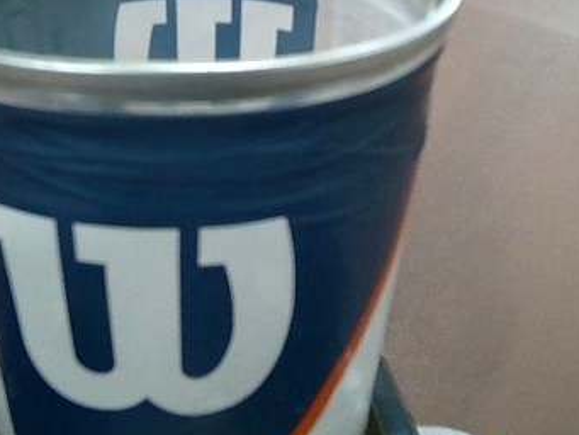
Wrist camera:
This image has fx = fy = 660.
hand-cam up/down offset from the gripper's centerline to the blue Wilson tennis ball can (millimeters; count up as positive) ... +72
